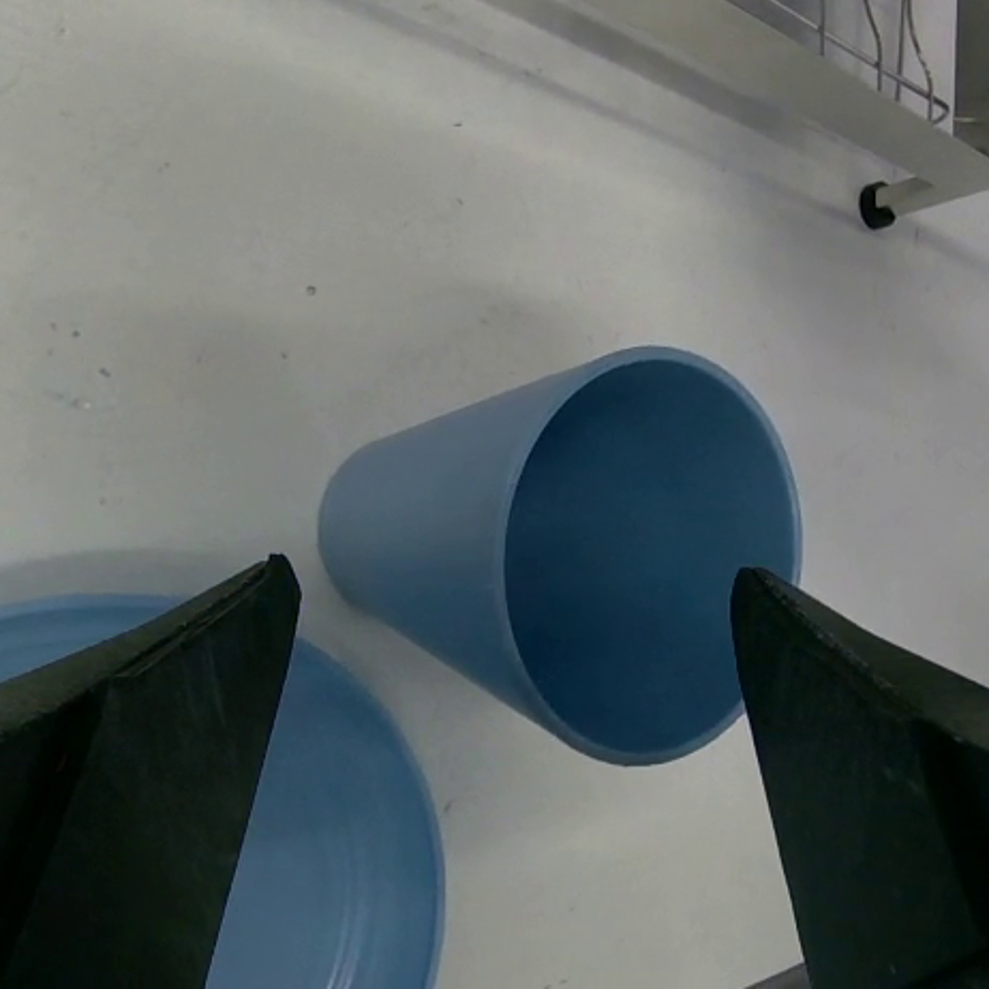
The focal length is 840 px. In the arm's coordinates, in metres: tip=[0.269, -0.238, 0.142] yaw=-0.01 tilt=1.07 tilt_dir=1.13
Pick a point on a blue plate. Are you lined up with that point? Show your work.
Blue plate: at (337, 898)
Spot straight below the gripper: (491, 578)
Offset right in the picture ~ 0.022 m (measured parallel to the ground, though from here the point appears left of the landing spot)
Offset up in the picture ~ -0.108 m
Picture right, in the arm's axes = (cos(yaw), sin(yaw)) = (cos(-0.01), sin(-0.01)) = (1.000, -0.010)
Picture up, in the arm's axes = (-sin(yaw), cos(yaw)) = (0.010, 1.000)
Move = offset right * picture right + offset up * picture up = 0.022 * (1.000, -0.010) + (-0.108) * (0.010, 1.000) = (0.021, -0.108) m
Target = tip + move = (0.269, -0.238) + (0.021, -0.108) = (0.290, -0.346) m
Distance to move = sqrt(0.021**2 + (-0.108)**2) = 0.110 m
Lined up (within 0.02 m)? 0.110 >= 0.02, so no
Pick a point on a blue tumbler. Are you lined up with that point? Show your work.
Blue tumbler: at (555, 534)
Spot straight below the gripper: (491, 578)
Offset right in the picture ~ 0.073 m
Offset up in the picture ~ 0.006 m
Picture right, in the arm's axes = (cos(yaw), sin(yaw)) = (cos(-0.01), sin(-0.01)) = (1.000, -0.010)
Picture up, in the arm's axes = (-sin(yaw), cos(yaw)) = (0.010, 1.000)
Move = offset right * picture right + offset up * picture up = 0.073 * (1.000, -0.010) + 0.006 * (0.010, 1.000) = (0.073, 0.005) m
Target = tip + move = (0.269, -0.238) + (0.073, 0.005) = (0.342, -0.233) m
Distance to move = sqrt(0.073**2 + 0.005**2) = 0.073 m
Lined up (within 0.02 m)? 0.073 >= 0.02, so no
